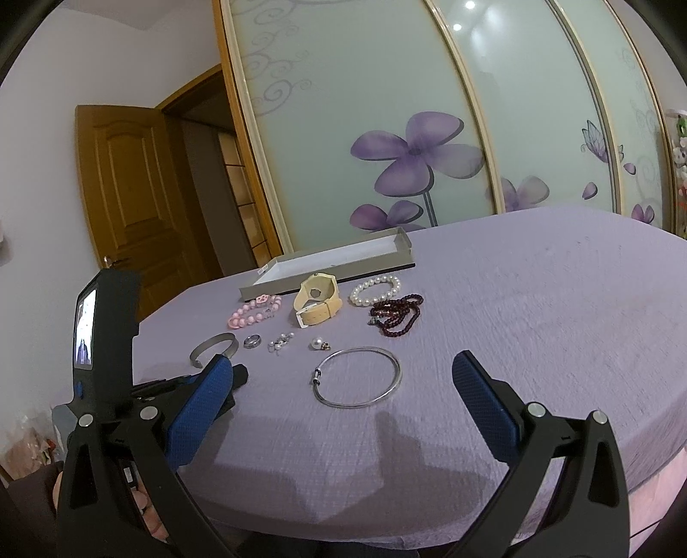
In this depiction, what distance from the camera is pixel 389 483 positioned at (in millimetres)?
105

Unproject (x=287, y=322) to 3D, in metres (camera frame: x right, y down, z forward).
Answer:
(-0.070, 0.055, 0.321)

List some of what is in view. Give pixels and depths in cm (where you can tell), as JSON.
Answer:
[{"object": "table", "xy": [537, 301], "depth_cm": 20.6}, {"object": "bangle", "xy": [359, 378]}, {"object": "wooden door", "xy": [129, 193], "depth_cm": 115.1}]

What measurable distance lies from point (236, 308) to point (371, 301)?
246mm

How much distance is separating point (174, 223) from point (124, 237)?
1.500ft

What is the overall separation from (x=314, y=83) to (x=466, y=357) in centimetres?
100.7

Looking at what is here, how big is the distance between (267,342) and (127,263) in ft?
4.603

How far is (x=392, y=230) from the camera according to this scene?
55.1 centimetres

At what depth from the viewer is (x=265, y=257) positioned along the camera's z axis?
3131 millimetres

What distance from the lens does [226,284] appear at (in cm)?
61.8

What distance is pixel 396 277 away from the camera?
1.197 ft

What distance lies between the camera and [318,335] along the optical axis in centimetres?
27.3

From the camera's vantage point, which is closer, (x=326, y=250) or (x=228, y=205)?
(x=326, y=250)

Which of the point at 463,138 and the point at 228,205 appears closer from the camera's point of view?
the point at 463,138

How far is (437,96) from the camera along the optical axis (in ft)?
2.401

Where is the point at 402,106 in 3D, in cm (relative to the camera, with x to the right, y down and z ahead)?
(20.8, -60.1, 76.5)

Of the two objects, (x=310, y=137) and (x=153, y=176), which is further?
(x=153, y=176)

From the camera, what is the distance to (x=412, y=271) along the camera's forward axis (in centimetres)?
36.7
